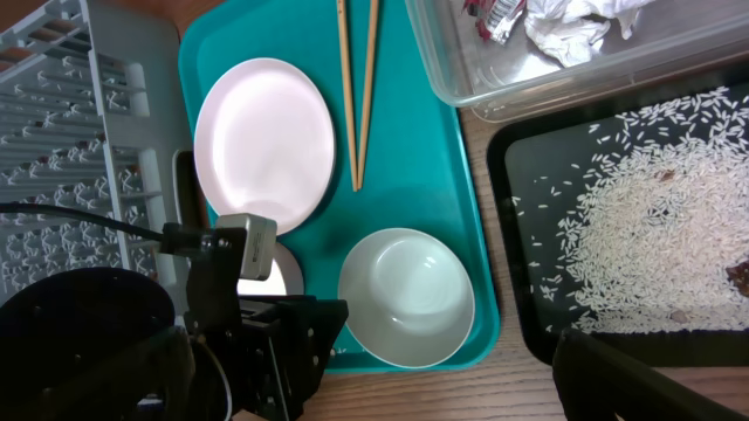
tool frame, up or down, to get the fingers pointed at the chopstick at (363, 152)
down
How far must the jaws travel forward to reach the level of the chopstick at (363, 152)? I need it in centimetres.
28.4
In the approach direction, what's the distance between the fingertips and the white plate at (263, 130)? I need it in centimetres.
34.2
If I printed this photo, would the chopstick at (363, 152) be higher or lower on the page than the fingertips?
higher
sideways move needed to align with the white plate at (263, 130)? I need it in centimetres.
12.0 left
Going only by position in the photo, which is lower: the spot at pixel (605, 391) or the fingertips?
the spot at pixel (605, 391)
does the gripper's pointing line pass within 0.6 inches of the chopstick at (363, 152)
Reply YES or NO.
NO
